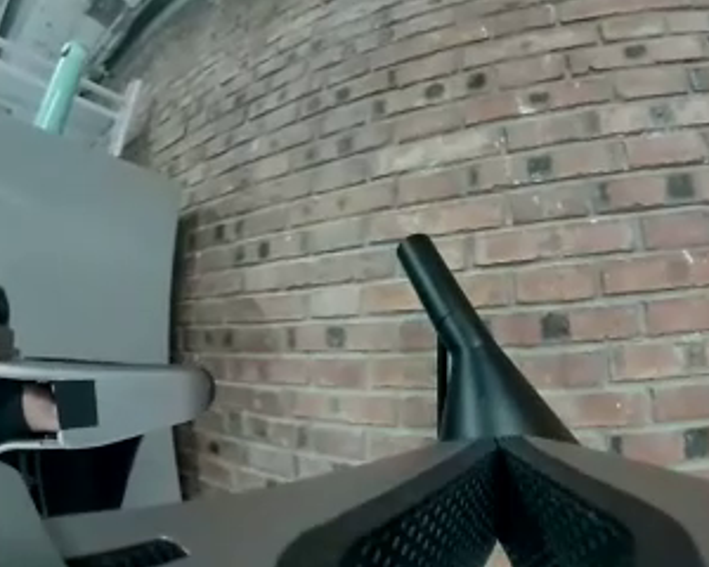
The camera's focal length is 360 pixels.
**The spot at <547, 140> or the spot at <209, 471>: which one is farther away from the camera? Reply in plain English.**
Of the pair the spot at <547, 140> and the spot at <209, 471>, the one farther out is the spot at <209, 471>.

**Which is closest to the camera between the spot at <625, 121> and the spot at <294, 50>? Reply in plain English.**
Comparing how far the spot at <625, 121> and the spot at <294, 50> are from the camera, the nearer is the spot at <625, 121>.

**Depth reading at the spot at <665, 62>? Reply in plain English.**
The camera depth at the spot at <665, 62> is 33.8 cm.

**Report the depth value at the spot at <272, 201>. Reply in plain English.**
From where the picture was taken, the spot at <272, 201> is about 76.5 cm away.

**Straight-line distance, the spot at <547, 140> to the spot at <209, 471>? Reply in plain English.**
The estimated distance from the spot at <209, 471> to the spot at <547, 140> is 97.2 cm.

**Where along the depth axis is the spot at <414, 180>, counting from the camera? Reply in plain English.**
The distance between the lens and the spot at <414, 180> is 57.3 cm.

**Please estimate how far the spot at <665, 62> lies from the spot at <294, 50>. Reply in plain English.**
A straight line from the spot at <665, 62> to the spot at <294, 50> would be 80.8 cm long.

